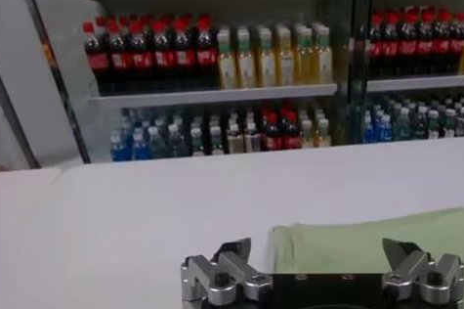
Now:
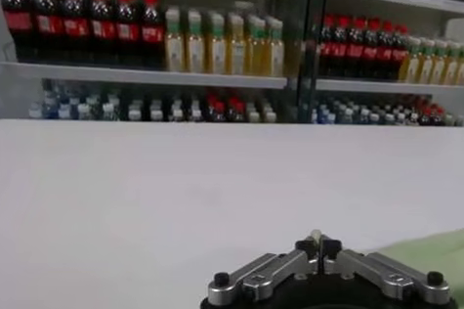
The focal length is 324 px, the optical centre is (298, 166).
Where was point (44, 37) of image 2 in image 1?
[118, 72]
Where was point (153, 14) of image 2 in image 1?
[206, 37]
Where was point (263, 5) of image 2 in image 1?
[310, 9]
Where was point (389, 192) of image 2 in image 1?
[433, 222]
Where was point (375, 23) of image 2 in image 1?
[430, 14]
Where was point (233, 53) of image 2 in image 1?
[282, 65]
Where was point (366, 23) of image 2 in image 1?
[420, 15]
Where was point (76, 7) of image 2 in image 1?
[141, 42]
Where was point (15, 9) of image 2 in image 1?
[94, 51]
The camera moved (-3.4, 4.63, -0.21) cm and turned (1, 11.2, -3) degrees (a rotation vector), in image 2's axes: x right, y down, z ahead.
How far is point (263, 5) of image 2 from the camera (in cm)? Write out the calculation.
Same point in image 1: (310, 9)
Lens distortion: small
Without the rotation = (310, 9) rotated by (-1, -11.2, 3) degrees = (255, 14)
Shift in y = 14 − 5 = 9 px, too small to triangulate
Depth by eye ≈ 137.4 cm
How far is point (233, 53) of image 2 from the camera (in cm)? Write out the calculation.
Same point in image 1: (282, 65)
Lens distortion: small
Without the rotation = (282, 65) rotated by (-1, -11.2, 3) degrees = (223, 66)
Shift in y = 66 − 53 = 13 px
Pixels from centre = 66 − 166 = -100 px
Depth = (focal length × move down − pixels from centre × move ahead) ÷ shift = (324 × 4.63 − (-100) × (-0.21)) ÷ 13 = (1500.12 − 21) ÷ 13 = 1479.12 ÷ 13 = 113.8 cm
